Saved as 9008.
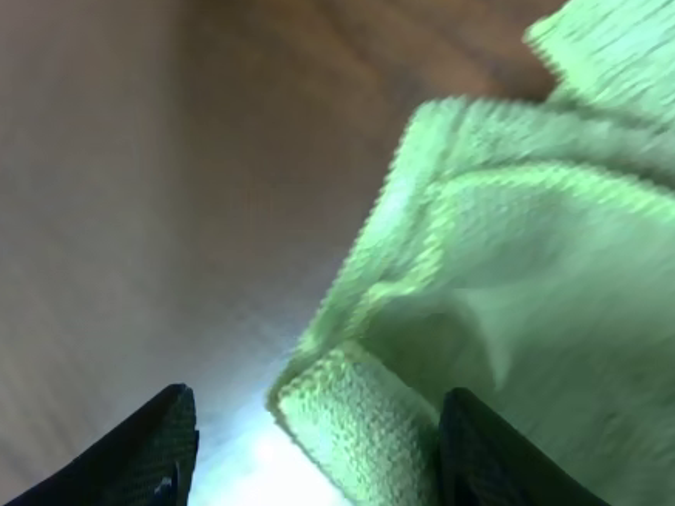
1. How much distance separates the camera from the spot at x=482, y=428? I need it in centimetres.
7.8 cm.
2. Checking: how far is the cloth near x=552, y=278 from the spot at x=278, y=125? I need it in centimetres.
9.2 cm.
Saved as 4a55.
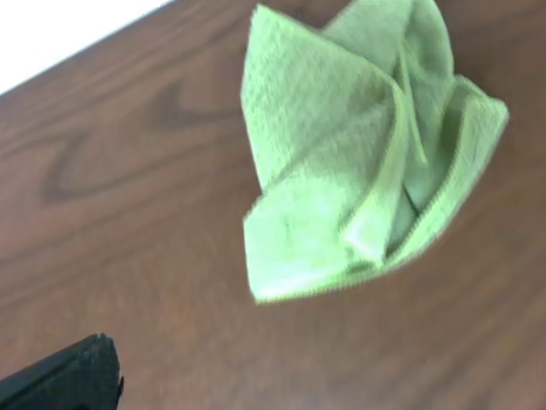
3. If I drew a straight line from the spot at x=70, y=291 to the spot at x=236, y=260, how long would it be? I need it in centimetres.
11.4 cm.
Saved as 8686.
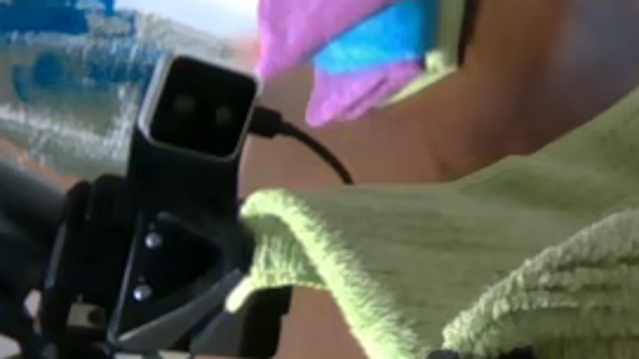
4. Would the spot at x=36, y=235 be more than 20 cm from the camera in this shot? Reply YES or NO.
YES.
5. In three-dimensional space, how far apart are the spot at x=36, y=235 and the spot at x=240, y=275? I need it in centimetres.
15.5 cm.
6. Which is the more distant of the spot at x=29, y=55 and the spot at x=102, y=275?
The spot at x=29, y=55.
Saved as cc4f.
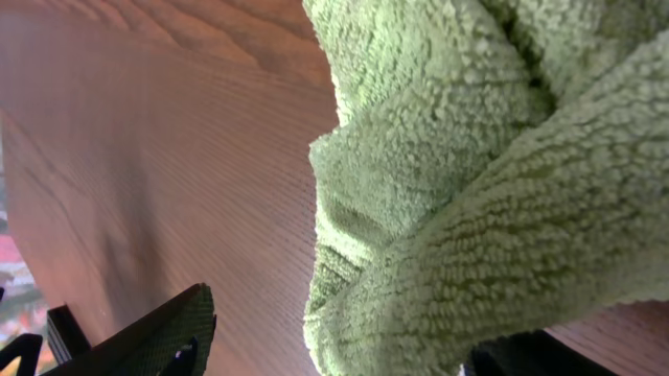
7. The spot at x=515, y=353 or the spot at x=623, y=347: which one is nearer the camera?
The spot at x=515, y=353.
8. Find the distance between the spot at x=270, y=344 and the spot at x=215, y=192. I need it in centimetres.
9.8 cm.
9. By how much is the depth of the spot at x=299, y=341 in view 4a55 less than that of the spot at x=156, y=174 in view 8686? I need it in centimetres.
9.5 cm.
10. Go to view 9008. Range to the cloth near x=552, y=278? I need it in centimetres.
11.0 cm.
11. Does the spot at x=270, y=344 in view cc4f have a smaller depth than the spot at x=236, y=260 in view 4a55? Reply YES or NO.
YES.
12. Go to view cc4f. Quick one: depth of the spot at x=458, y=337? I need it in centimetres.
7.0 cm.
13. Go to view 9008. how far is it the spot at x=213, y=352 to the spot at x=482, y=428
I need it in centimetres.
10.4 cm.
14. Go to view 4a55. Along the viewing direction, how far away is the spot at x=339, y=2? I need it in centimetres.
29.9 cm.
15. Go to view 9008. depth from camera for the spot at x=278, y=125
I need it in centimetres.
15.7 cm.
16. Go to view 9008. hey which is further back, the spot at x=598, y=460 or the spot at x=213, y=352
The spot at x=213, y=352.
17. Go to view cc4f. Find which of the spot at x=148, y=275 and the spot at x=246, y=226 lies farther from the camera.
The spot at x=148, y=275.
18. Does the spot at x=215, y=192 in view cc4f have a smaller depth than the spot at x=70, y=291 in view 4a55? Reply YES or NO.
YES.
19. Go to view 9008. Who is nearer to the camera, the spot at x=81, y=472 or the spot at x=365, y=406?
The spot at x=81, y=472.
